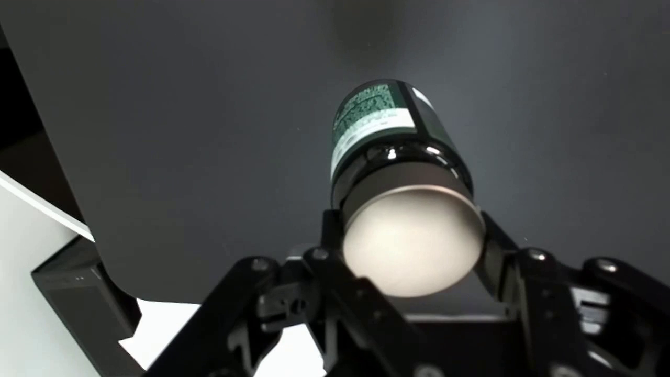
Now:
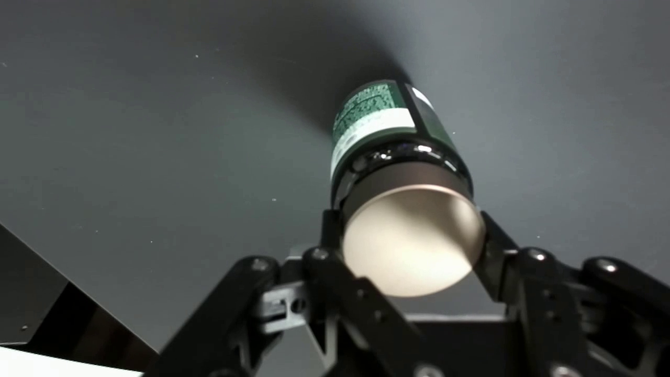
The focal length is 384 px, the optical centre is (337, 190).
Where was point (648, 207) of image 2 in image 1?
[463, 49]
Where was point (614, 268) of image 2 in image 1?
on the gripper
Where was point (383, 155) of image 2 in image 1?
moved
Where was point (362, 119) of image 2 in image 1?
moved
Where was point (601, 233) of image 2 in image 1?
[420, 64]
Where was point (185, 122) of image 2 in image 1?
out of view
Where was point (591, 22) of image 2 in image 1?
out of view
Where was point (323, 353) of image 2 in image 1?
on the gripper
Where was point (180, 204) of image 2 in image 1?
out of view
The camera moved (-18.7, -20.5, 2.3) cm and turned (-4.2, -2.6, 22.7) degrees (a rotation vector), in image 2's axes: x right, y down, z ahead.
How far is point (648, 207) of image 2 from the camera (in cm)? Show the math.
Match in image 1: (463, 49)
Lens distortion: small
With the camera's turn undone = (463, 49) rotated by (4.2, 2.6, -22.7) degrees = (413, -29)
Shift in y = -29 - 207 = -236 px
Pixels from centre = -29 - 190 = -219 px
Depth = (focal length * move down - pixels from centre * move ahead) / shift = (384 * (-20.5) - (-219) * 2.3) / (-236) = (-7872 - (-503.7)) / (-236) = -7368.3 / (-236) = 31.2 cm
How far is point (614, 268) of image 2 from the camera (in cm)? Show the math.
Match in image 1: it moves with the camera, so can't triangulate
Depth ≈ 11.4 cm
